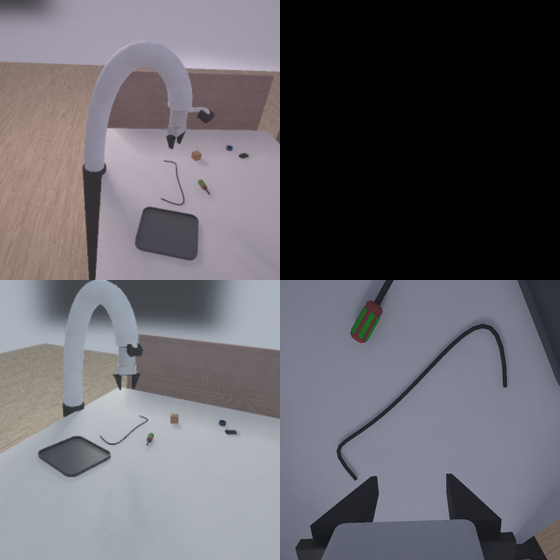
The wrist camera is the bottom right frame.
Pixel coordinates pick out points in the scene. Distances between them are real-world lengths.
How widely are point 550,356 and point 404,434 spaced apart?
0.194 meters

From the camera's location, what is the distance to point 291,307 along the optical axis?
0.897ft

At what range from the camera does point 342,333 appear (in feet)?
0.921

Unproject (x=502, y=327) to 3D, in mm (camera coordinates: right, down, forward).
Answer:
(92, -104, 275)

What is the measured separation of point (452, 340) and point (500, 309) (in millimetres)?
61

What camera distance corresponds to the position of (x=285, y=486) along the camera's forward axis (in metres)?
0.345

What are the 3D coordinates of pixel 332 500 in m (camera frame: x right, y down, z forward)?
(-0.123, 0.112, 0.350)

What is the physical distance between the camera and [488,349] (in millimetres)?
282

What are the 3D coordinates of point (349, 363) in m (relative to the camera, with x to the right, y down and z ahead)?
(-0.082, -0.066, 0.291)

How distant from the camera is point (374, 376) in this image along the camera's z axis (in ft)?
0.968

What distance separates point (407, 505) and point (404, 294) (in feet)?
0.884

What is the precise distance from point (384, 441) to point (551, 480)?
0.234m

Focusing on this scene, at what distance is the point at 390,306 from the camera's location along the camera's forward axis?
271mm

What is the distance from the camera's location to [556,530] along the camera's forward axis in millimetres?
1474

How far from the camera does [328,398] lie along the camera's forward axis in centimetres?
30.5

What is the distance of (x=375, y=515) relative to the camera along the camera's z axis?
35.7 cm
